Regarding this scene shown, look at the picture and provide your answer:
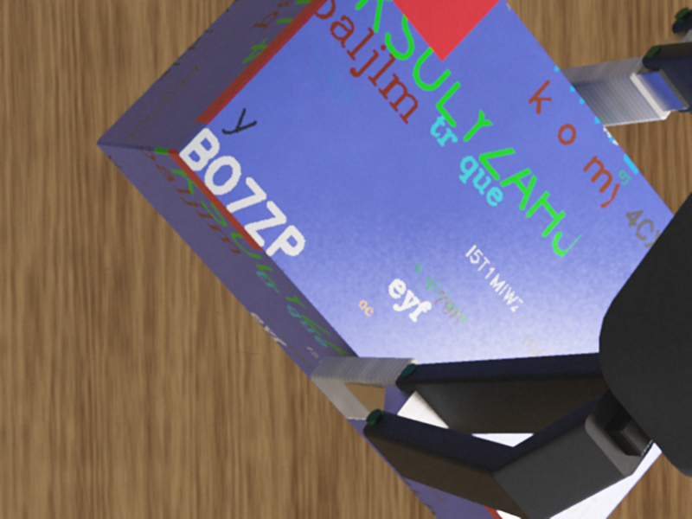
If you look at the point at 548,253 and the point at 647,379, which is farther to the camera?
the point at 548,253

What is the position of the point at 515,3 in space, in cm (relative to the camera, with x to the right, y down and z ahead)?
(14.6, -22.0, 183.6)

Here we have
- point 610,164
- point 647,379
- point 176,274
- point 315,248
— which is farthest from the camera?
point 176,274

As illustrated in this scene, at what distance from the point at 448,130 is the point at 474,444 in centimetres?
11.0

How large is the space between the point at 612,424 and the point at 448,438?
0.05m

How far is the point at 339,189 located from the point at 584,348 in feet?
0.28

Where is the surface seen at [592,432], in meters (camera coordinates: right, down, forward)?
(0.052, 0.037, 0.456)

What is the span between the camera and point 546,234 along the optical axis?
1.883ft

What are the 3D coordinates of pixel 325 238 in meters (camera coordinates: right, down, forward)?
(-0.005, -0.005, 0.545)

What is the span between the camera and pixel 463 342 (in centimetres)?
56.5

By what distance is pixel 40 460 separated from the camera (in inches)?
73.17

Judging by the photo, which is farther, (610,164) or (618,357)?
(610,164)

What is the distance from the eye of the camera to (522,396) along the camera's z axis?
1.609 feet

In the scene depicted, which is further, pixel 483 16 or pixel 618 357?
pixel 483 16

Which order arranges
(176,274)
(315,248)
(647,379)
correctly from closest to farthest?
(647,379) → (315,248) → (176,274)

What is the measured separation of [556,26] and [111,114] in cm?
39.0

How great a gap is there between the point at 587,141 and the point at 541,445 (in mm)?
140

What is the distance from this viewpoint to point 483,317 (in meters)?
0.57

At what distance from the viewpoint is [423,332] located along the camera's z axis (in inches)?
22.04

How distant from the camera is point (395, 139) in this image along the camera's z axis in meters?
0.55

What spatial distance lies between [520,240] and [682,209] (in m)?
0.11

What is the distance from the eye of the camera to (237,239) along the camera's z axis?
0.55 metres

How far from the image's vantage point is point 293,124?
0.54 meters
